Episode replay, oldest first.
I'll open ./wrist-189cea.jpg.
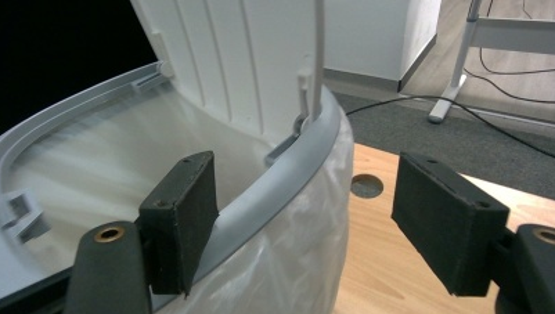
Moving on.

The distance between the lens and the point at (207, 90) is 9in.
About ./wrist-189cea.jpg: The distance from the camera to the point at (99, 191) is 9in.
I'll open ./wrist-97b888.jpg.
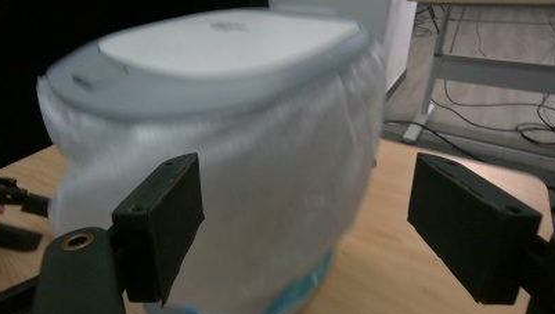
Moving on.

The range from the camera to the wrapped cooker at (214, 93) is 5in.
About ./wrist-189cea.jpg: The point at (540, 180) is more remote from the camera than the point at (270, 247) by 42in.
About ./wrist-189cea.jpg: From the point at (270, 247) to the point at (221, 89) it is 5in.
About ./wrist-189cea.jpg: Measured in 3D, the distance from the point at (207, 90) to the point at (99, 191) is 4in.
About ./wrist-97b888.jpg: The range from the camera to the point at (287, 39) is 8in.
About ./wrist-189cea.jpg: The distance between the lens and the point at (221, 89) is 8in.
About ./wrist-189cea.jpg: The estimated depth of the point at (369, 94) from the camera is 71in.
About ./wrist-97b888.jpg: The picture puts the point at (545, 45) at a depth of 110in.
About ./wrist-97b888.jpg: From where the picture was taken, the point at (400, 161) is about 19in away.
